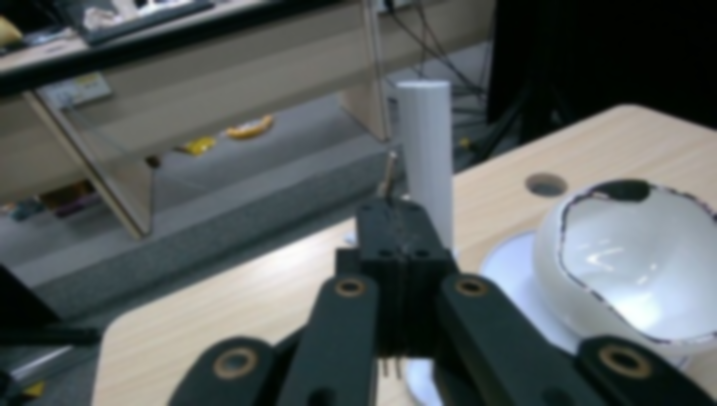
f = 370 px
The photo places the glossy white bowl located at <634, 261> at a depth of 0.31 m.
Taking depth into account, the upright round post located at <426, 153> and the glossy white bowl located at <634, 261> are 0.28 m apart.
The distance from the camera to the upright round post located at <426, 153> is 0.14 m.
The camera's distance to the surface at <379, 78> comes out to 1.59 m.
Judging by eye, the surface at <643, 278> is 0.31 m from the camera.
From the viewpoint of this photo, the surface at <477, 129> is 1.77 m away.
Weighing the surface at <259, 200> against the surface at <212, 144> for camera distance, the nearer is the surface at <259, 200>.
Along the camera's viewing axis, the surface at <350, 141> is 1.84 m out.
